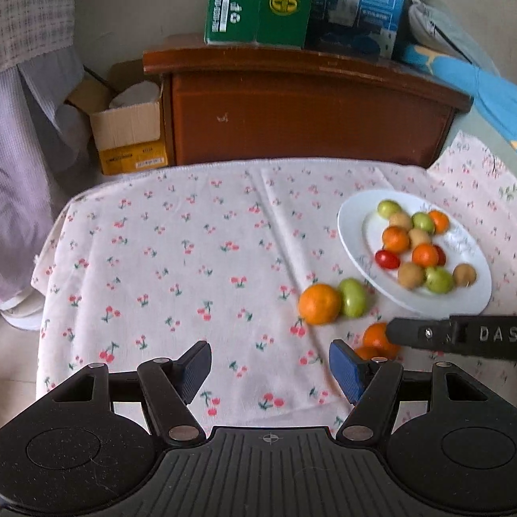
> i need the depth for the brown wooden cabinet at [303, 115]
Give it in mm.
About 357 mm.
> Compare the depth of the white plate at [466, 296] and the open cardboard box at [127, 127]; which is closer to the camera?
The white plate.
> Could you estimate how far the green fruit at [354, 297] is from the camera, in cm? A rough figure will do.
About 24 cm.
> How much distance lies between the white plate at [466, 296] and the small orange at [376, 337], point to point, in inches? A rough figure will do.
About 6 in.
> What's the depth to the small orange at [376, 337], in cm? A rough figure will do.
About 21 cm.
